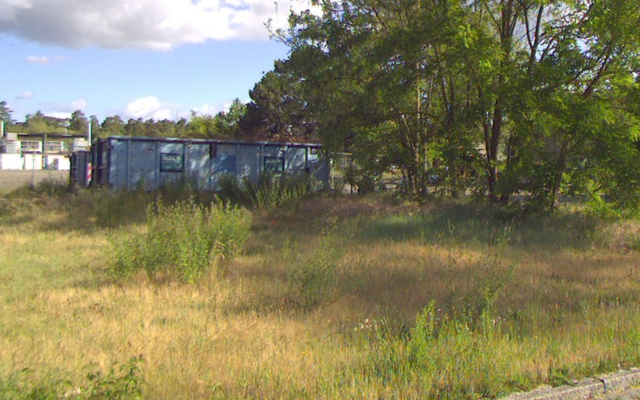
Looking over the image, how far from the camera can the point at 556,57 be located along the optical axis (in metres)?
12.1

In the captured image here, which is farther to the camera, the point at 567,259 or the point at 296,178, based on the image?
the point at 296,178

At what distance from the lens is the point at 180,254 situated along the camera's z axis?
7.57 m

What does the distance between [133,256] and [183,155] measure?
10664 millimetres

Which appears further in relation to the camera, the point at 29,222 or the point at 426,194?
the point at 426,194

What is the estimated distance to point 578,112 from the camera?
10.6 m

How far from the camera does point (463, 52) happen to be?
11.3 meters

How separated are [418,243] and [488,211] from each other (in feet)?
9.36

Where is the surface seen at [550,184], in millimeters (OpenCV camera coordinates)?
(4912, -304, 13444)

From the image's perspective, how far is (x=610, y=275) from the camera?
26.9 feet

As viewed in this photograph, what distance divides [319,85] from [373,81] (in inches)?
145

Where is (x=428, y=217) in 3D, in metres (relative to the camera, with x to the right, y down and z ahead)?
(2.11, 0.32, 12.48)

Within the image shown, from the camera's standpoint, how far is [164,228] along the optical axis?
327 inches

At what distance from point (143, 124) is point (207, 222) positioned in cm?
1168

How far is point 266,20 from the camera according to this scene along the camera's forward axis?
20188 mm

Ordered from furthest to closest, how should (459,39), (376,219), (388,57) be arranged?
(388,57)
(376,219)
(459,39)

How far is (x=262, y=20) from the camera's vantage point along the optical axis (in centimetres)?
2000

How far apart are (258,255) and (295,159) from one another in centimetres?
1014

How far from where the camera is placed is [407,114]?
1632 cm

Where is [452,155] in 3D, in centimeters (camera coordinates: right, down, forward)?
(289, -92, 1388)

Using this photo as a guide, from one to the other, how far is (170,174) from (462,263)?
10722 millimetres

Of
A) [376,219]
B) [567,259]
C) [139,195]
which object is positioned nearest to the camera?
[567,259]
